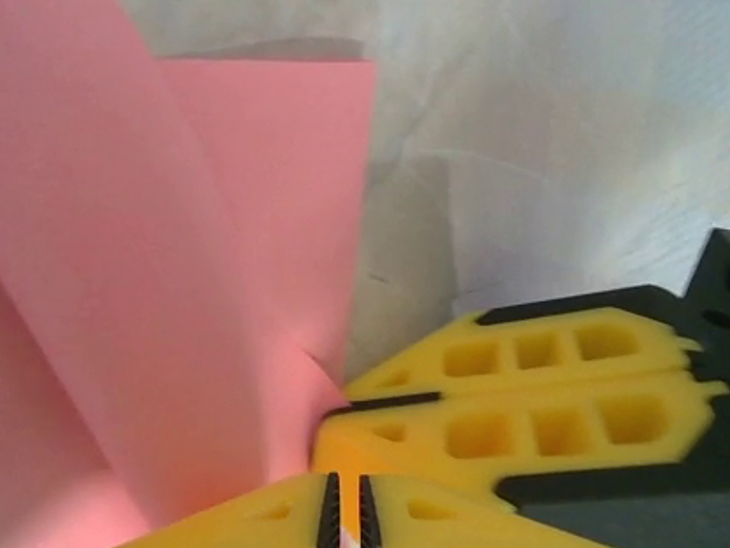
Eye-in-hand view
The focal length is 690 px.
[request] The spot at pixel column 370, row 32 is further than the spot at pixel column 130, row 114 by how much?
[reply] 3 centimeters
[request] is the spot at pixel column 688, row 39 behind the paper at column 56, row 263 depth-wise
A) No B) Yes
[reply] B)
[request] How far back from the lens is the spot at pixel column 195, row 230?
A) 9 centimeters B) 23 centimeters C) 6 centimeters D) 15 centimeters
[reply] A)
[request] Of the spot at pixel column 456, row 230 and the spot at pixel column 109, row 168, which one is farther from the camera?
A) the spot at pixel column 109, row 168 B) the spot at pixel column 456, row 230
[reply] B)
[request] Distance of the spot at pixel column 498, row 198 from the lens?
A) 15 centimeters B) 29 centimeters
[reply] A)
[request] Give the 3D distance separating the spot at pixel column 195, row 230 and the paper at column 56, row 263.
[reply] 2 centimeters
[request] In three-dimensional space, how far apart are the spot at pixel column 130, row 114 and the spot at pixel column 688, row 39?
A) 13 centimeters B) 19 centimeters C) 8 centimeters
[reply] B)
